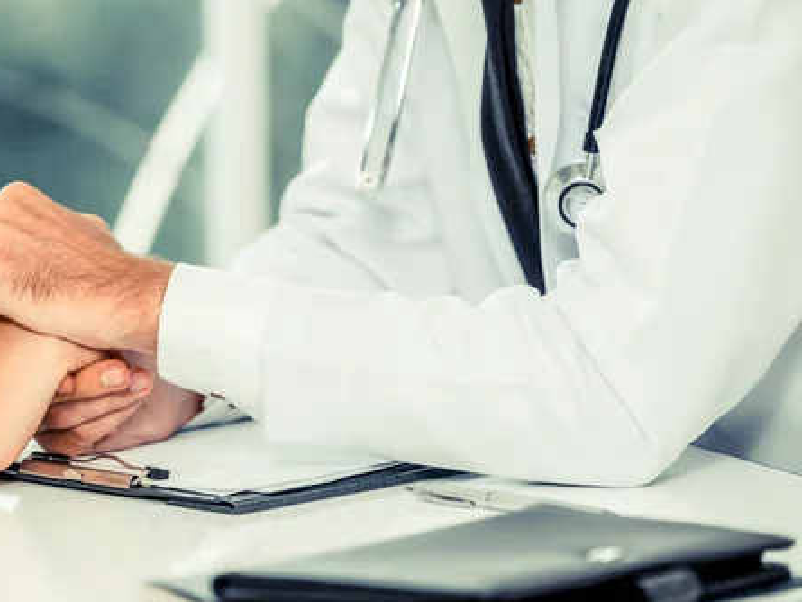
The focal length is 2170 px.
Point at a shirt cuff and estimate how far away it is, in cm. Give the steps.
Location: (215, 334)
Endpoints: (200, 267), (255, 419)
Span in pixels = √((255 − 200)² + (419 − 267)²) = 162 px
Real span ≈ 10.9 cm
Depth = focal length × real span / span in pixels = 2170 × 10.9 / 162 = 146.0 cm
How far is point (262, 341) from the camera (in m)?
1.450
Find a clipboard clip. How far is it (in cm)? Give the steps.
Location: (92, 469)
Endpoints: (20, 464), (170, 476)
Span in pixels = √((170 − 20)² + (476 − 464)²) = 150 px
Real span ≈ 10.0 cm
Depth = focal length × real span / span in pixels = 2170 × 10.0 / 150 = 144.7 cm
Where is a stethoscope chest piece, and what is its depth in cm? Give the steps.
Location: (572, 191)
Endpoints: (554, 222), (597, 155)
Span in pixels = √((597 − 554)² + (222 − 155)²) = 80 px
Real span ≈ 5.7 cm
Depth = focal length × real span / span in pixels = 2170 × 5.7 / 80 = 154.6 cm
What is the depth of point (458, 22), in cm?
180.4
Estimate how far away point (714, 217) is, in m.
1.396
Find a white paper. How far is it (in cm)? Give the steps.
Location: (242, 462)
Endpoints: (119, 455), (386, 465)
Span in pixels = √((386 − 119)² + (465 − 455)²) = 267 px
Real span ≈ 18.2 cm
Depth = focal length × real span / span in pixels = 2170 × 18.2 / 267 = 147.9 cm
